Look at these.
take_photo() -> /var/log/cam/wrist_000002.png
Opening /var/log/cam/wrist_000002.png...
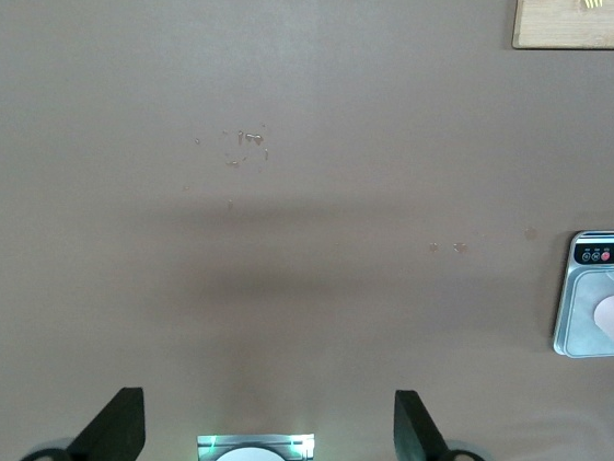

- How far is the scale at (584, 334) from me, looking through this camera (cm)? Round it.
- That's 64 cm.
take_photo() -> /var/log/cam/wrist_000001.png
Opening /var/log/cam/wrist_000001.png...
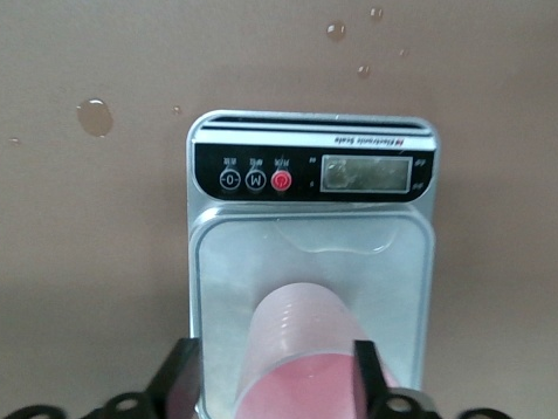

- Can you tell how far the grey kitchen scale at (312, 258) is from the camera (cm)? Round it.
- That's 27 cm.
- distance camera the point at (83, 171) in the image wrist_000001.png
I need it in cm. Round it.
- It's 27 cm away.
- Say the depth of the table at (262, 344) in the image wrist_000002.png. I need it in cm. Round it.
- Depth: 65 cm.
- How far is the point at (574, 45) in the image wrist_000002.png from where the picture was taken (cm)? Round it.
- Maybe 55 cm.
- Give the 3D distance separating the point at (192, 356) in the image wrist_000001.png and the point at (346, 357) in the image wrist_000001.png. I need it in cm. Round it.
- I'd say 8 cm.
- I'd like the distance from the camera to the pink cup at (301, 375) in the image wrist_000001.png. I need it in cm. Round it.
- About 21 cm.
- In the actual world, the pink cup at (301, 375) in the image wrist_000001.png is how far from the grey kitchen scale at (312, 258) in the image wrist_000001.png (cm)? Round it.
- It's about 8 cm.
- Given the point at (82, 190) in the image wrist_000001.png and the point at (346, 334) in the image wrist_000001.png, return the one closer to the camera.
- The point at (346, 334) in the image wrist_000001.png is nearer the lens.
